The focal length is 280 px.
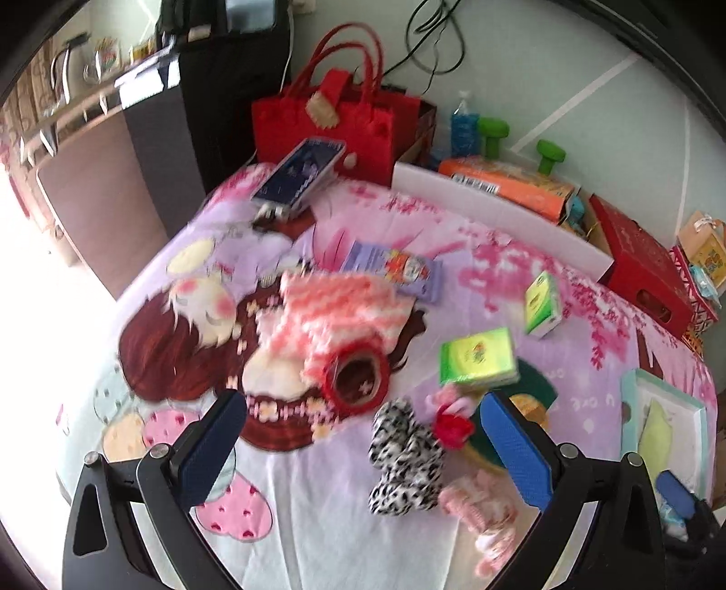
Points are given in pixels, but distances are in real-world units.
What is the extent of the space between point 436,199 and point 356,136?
16.9 centimetres

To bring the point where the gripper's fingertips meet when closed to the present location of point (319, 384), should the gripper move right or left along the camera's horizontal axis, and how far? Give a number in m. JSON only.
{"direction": "left", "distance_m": 0.034}

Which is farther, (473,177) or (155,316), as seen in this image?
(473,177)

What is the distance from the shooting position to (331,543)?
0.152m

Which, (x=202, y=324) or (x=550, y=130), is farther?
(x=550, y=130)

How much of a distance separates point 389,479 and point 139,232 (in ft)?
2.969

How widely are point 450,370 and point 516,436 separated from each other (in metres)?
0.139

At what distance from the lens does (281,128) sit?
41.8 centimetres

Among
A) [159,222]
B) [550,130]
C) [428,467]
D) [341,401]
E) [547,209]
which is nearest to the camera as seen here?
[428,467]

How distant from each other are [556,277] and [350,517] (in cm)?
38.3

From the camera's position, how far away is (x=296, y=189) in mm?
342

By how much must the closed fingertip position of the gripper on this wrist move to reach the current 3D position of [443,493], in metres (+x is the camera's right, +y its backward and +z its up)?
(0.050, -0.006, -0.074)

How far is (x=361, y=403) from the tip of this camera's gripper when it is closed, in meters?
0.085

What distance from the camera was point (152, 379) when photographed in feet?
0.669

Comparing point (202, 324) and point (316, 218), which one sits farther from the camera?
point (316, 218)

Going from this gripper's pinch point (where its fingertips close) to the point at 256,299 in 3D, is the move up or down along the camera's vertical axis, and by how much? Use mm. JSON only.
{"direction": "up", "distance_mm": 48}

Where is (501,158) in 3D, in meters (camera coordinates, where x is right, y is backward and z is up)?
(0.336, -0.536, 0.370)

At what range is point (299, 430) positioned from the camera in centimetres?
20.2

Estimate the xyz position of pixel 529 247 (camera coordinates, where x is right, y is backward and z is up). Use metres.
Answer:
(0.255, -0.360, 0.098)

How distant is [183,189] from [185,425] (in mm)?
531

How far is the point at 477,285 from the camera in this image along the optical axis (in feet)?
0.984

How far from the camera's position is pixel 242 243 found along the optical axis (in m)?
0.299

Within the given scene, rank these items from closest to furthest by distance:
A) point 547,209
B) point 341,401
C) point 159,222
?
point 341,401
point 547,209
point 159,222

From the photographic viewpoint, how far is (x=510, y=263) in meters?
0.326

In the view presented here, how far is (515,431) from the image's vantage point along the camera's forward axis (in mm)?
77

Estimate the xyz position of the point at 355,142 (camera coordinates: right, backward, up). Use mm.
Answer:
(-10, -403, 282)

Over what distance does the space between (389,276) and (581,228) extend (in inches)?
19.61
